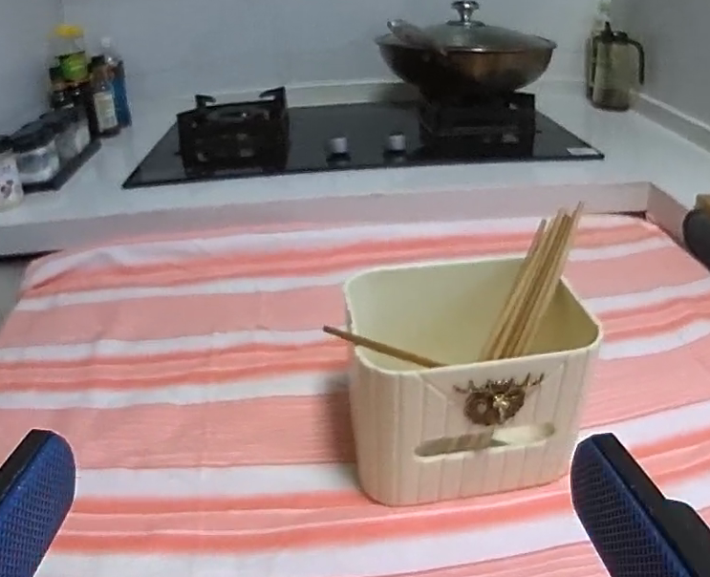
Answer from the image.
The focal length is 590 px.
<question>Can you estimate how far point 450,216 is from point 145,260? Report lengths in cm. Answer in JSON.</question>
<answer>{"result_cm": 40.2}</answer>
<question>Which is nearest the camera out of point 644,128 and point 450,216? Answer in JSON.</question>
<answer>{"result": "point 450,216"}</answer>
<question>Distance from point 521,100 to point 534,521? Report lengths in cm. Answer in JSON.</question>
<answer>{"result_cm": 78.2}</answer>
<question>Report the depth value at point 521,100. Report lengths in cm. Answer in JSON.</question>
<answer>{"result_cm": 96.8}</answer>
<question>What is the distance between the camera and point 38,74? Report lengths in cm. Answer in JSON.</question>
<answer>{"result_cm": 99.2}</answer>
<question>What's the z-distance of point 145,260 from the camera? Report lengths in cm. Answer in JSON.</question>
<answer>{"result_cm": 71.6}</answer>
